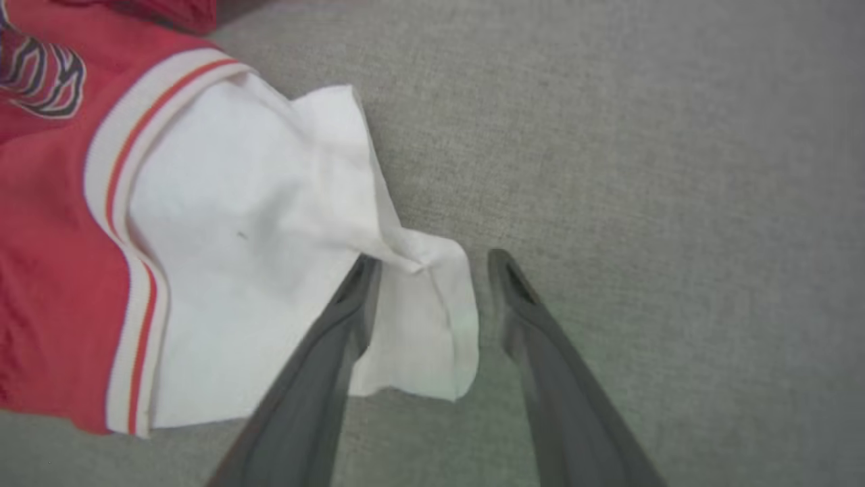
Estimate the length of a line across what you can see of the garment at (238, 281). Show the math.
True size: about 12.4 cm
Edge pixels: (238, 62), (238, 416)
Size in pixels = 416 - 62 = 354 px
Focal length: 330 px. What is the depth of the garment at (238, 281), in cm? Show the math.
Distance = focal length * true size / size in pixels = 330 * 12.4 / 354 = 11.6 cm
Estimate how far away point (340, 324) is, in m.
0.080
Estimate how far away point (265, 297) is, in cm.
11.3
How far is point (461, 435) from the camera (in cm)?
10.9
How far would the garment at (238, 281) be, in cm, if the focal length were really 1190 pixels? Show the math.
Distance = focal length * true size / size in pixels = 1190 * 12.4 / 354 = 41.7 cm
